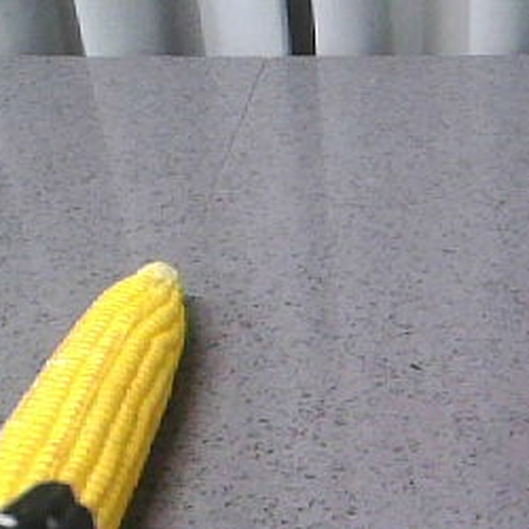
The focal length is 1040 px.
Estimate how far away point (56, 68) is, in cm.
75.1
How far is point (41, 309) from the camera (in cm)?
49.9
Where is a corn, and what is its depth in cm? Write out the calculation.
Pixel: (81, 426)
Edges: (29, 389), (151, 438)
Size in pixels = √((151 − 29)² + (438 − 389)²) = 131 px
Physical size ≈ 4.7 cm
Distance from the camera = focal length × physical size / size in pixels = 1040 × 4.7 / 131 = 37.3 cm
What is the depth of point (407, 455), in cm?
41.2
